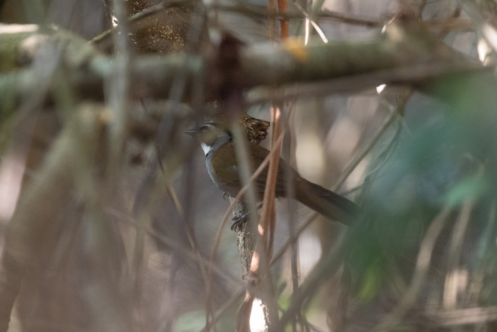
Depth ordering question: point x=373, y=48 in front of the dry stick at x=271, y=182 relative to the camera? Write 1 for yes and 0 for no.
0
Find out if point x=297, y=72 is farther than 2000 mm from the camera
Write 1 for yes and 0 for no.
0
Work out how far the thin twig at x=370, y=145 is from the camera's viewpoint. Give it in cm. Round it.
76 cm.
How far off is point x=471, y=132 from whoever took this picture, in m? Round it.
0.55 m.
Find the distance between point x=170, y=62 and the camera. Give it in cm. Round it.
99 cm.
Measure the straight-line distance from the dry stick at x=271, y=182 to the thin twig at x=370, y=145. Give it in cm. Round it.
15 cm.
